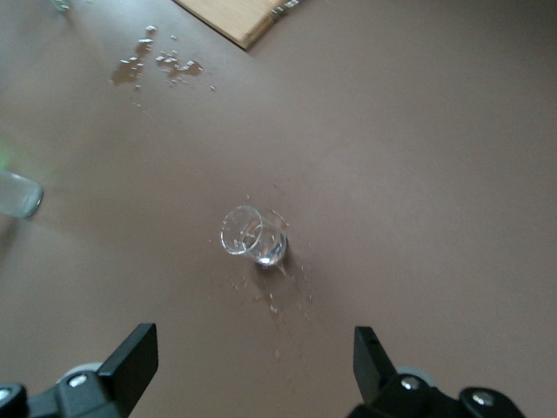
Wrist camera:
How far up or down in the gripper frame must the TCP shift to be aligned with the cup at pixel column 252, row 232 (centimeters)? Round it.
up by 1 cm
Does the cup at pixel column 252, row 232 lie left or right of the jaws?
left
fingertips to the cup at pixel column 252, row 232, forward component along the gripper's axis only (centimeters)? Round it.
22 cm
